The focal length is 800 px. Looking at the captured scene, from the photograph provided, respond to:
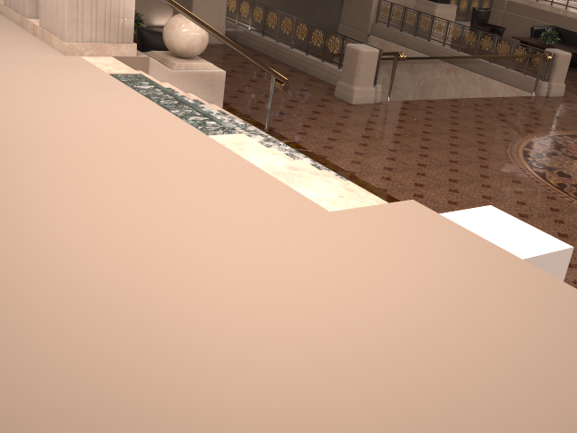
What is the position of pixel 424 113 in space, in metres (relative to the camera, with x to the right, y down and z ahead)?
(2.07, -1.56, 12.17)

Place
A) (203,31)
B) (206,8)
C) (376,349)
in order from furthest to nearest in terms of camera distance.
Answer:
(206,8)
(203,31)
(376,349)

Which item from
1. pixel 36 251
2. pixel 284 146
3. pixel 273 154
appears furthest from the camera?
pixel 284 146

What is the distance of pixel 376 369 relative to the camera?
353 cm

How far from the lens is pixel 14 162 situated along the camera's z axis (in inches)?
207

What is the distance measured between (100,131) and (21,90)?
110 cm

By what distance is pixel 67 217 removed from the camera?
4.60 meters

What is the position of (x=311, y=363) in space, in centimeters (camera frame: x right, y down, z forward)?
(10, 65, 351)

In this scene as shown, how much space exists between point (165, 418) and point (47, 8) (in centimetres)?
628

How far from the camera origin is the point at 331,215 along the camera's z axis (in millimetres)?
5172

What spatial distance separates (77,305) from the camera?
3.72 metres

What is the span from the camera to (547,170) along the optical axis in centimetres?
1036

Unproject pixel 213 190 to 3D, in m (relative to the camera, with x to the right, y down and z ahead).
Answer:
(-0.48, -0.17, 5.30)

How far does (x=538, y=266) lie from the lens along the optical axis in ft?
18.0

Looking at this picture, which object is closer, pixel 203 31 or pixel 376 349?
pixel 376 349

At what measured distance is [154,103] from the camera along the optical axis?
6.98 m

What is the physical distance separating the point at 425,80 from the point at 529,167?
712cm

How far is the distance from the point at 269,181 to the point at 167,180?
2.34 ft

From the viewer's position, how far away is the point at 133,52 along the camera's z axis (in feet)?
27.8

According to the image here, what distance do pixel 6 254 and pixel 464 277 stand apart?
2.47 m

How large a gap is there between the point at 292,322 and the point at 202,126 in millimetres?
3086

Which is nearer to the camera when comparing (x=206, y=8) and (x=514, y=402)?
(x=514, y=402)

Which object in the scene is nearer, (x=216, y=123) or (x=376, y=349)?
(x=376, y=349)
